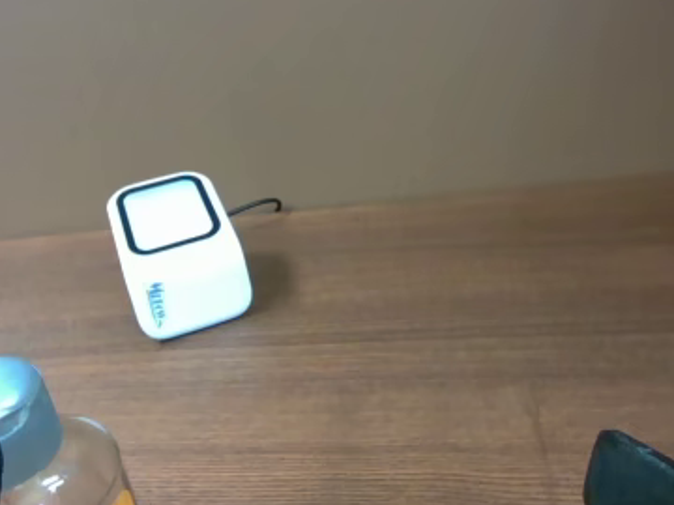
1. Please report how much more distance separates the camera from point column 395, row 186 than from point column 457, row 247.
approximately 9.3 centimeters
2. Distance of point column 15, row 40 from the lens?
approximately 55.9 centimeters
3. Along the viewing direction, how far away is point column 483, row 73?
approximately 55.8 centimeters
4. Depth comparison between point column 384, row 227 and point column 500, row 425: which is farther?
point column 384, row 227
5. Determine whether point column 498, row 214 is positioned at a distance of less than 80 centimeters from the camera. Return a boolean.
true
